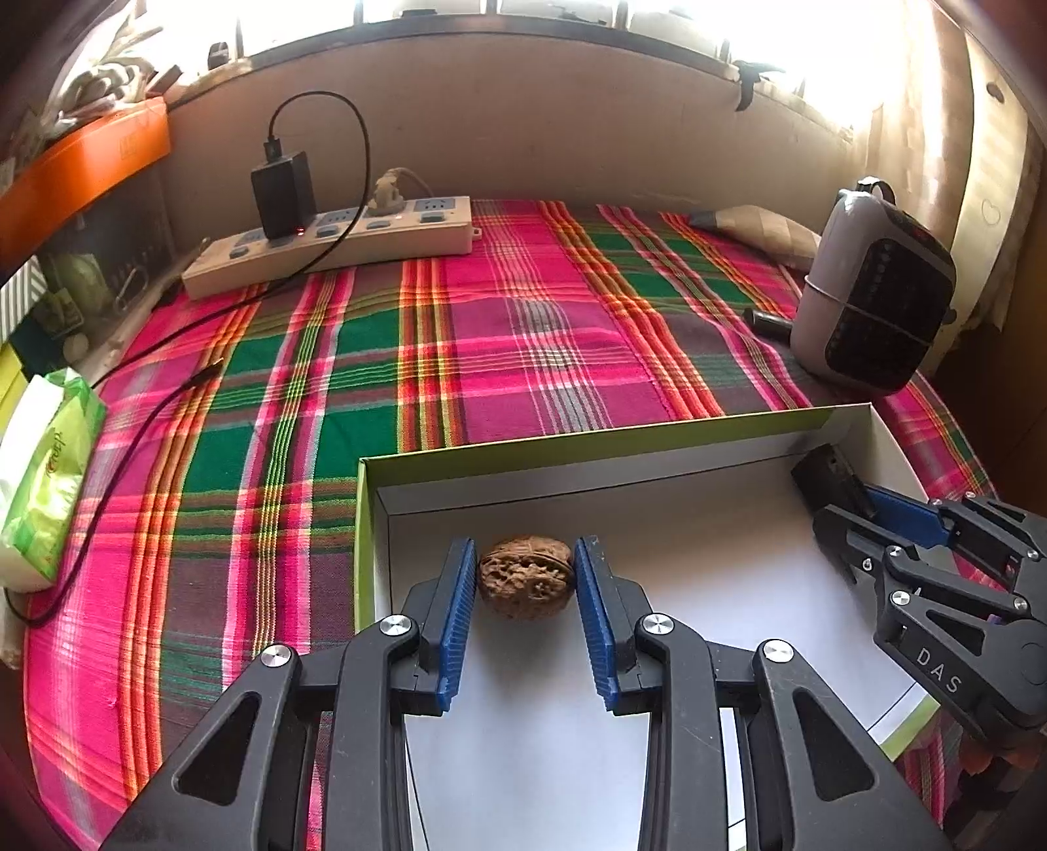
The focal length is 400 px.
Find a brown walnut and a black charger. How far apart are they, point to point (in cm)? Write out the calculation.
Brown walnut: at (525, 577), depth ≈ 10.9 cm
Black charger: at (284, 196), depth ≈ 22.3 cm
Difference in the image plane ≈ 29.0 cm
Depth difference = 22.3 − 10.9 = 11.4 cm
Total distance = √(difference in the image plane² + depth difference²) = √(29.0² + 11.4²) = 31.2 cm
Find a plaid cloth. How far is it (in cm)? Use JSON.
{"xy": [524, 328], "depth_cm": 21.8}
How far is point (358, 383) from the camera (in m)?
0.184
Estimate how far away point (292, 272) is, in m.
0.252
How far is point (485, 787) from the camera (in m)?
0.087
